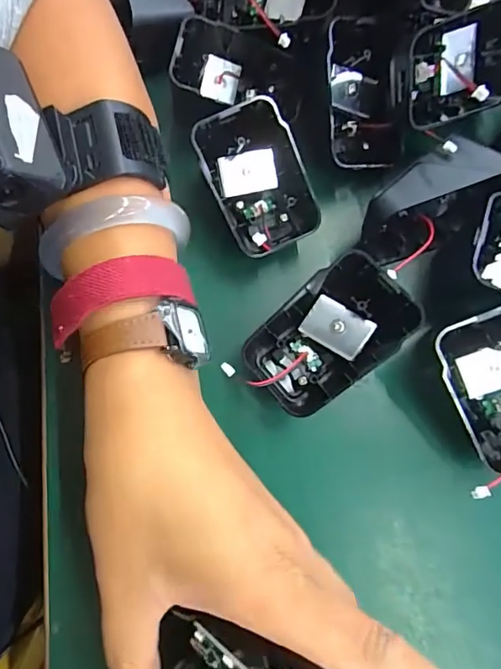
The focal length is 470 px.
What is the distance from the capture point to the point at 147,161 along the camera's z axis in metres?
0.189

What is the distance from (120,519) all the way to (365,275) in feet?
0.460

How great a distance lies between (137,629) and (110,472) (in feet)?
0.172

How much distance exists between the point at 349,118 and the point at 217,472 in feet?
0.641

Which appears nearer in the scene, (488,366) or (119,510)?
(119,510)

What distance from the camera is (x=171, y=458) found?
0.156m

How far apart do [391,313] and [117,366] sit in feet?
0.385

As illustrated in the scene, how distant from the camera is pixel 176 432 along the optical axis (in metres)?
0.159

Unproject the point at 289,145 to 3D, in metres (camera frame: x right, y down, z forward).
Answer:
(0.015, -0.092, 0.232)

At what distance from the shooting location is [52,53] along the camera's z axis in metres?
0.196

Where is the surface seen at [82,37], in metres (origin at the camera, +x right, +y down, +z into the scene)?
(-0.077, -0.134, 0.198)

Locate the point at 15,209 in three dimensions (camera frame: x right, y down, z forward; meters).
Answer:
(-0.087, -0.045, 0.157)

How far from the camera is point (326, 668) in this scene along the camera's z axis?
0.469ft

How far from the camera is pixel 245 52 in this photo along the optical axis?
0.250 m

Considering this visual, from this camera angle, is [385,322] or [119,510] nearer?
[119,510]

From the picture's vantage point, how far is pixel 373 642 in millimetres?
142

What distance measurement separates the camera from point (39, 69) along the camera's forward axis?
0.198m

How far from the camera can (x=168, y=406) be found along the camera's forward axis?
16.2cm

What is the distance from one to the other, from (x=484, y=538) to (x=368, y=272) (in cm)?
14.3

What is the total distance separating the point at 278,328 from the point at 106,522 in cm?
11.5
